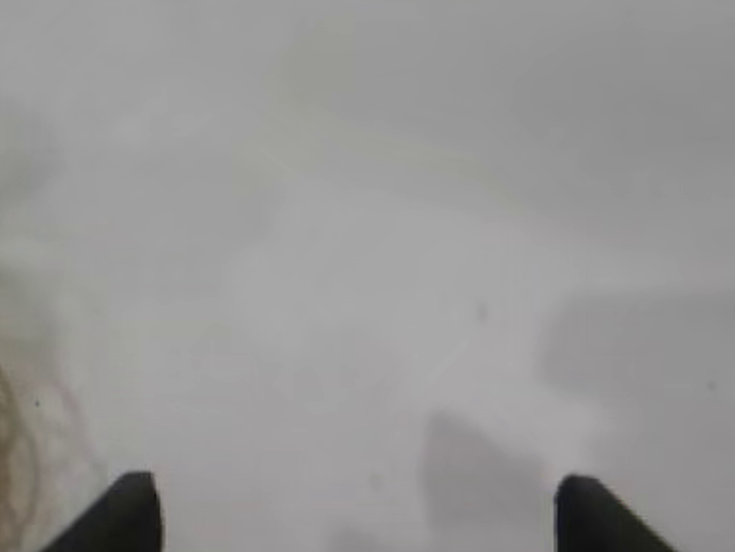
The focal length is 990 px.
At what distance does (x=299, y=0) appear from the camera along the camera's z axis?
0.288 meters

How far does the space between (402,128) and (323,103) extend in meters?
0.025

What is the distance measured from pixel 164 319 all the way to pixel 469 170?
3.77 inches

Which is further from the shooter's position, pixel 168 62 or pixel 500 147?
pixel 168 62

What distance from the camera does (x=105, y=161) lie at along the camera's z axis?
0.298 meters

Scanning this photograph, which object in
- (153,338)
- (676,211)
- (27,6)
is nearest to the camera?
(676,211)

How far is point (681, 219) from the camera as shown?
0.786 feet

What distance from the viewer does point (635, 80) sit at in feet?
0.823

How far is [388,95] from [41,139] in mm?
113

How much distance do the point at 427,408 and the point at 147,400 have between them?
81 millimetres

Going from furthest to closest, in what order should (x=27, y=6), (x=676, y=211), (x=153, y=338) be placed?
1. (x=27, y=6)
2. (x=153, y=338)
3. (x=676, y=211)

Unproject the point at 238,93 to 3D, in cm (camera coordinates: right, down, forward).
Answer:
(-3.8, -5.3, 28.8)

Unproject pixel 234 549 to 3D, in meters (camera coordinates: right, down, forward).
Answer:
(-0.035, 0.072, 0.259)

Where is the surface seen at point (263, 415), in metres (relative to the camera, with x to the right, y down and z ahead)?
(-0.028, 0.038, 0.264)

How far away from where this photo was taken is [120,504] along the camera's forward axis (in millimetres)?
109

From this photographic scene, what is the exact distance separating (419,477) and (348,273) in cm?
5.7

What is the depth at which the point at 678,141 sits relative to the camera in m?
0.244

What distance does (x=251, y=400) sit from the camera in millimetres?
266

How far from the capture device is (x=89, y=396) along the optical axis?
0.929ft

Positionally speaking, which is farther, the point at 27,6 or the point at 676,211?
the point at 27,6

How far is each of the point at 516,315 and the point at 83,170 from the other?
140 mm

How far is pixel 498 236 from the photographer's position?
0.831ft

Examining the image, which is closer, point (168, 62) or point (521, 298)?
point (521, 298)
